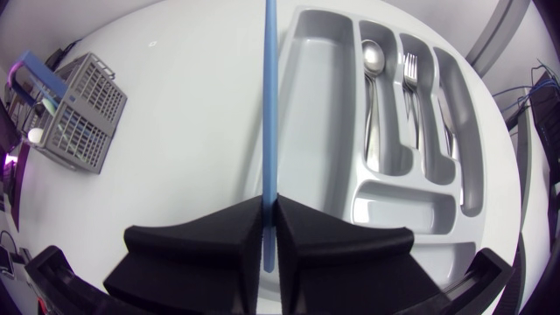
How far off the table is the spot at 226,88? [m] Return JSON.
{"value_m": 0.000}

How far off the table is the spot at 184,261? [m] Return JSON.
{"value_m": 0.155}

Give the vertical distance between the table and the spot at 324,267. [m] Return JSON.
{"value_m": 0.151}

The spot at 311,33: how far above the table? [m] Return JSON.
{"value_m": 0.016}

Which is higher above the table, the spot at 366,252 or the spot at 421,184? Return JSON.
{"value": "spot at 366,252"}

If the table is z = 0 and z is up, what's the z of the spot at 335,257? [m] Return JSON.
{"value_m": 0.154}

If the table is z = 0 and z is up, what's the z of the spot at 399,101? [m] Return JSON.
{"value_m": 0.024}

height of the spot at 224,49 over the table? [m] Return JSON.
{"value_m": 0.000}

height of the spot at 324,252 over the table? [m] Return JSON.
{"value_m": 0.154}

